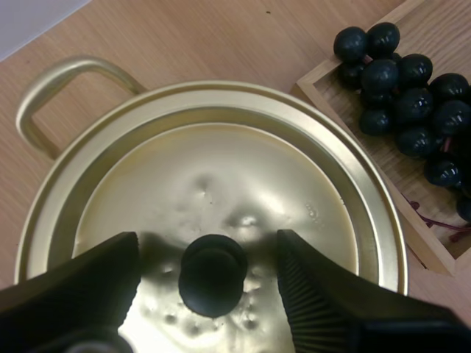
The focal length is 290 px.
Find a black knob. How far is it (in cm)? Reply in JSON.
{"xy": [213, 272], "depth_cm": 9.9}
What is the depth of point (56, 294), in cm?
7.2
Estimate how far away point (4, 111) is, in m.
0.202
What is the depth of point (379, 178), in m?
0.132
